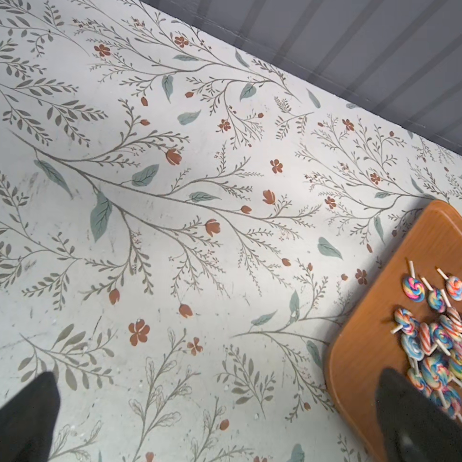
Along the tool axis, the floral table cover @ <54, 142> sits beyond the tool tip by 202 millimeters.
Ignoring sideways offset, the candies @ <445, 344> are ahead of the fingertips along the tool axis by 166 millimeters.
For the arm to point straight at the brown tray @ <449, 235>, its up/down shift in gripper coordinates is 133 millimeters down.
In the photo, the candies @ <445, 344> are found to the right of the gripper.
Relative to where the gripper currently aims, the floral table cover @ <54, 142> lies 136 millimeters left and 9 millimeters up.
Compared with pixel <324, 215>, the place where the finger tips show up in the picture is lower.
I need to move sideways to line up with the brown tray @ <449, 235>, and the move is 304 millimeters right.
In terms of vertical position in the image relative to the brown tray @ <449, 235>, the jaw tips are further down.
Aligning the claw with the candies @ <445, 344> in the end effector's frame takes 234 millimeters right and 177 millimeters down.
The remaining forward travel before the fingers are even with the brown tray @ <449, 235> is 288 millimeters.
